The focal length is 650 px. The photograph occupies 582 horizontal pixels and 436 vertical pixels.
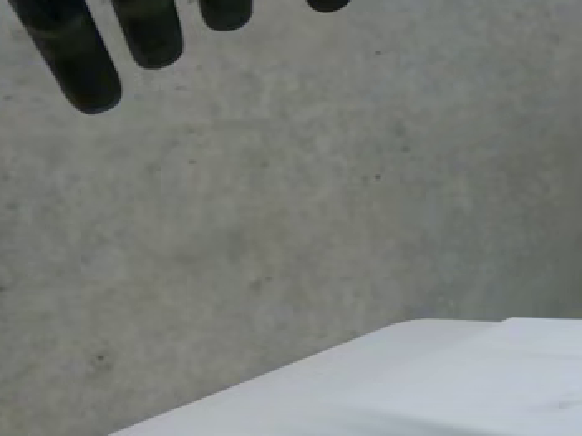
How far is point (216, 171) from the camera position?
0.768 m

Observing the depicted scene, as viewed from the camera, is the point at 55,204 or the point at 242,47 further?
the point at 242,47

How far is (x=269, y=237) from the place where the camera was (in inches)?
31.64

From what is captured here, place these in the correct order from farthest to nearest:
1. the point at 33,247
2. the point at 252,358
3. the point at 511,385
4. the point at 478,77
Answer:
the point at 478,77, the point at 252,358, the point at 33,247, the point at 511,385

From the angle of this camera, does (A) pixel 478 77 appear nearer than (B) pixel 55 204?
No

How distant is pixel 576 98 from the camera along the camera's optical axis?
4.109 feet

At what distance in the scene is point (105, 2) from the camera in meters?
0.705

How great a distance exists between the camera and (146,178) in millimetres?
716

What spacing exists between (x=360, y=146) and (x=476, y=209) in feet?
0.859

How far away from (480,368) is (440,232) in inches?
15.83

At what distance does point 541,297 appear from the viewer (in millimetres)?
1133

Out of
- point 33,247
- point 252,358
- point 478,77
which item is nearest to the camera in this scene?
point 33,247

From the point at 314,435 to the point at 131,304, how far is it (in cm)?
26.4

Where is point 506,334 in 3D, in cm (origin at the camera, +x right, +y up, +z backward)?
(24.6, -13.2, -71.8)

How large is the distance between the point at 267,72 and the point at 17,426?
48.4 centimetres

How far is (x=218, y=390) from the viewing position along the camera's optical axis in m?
0.743

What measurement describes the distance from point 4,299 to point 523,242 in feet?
2.736

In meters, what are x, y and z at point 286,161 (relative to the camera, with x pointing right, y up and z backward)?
(-0.005, 0.070, -0.827)

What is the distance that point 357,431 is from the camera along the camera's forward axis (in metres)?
0.513

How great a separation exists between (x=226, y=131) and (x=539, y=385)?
45.1 centimetres

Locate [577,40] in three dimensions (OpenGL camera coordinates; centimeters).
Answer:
(57.2, 35.4, -127.1)

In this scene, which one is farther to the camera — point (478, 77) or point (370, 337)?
point (478, 77)

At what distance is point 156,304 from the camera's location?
27.98 inches
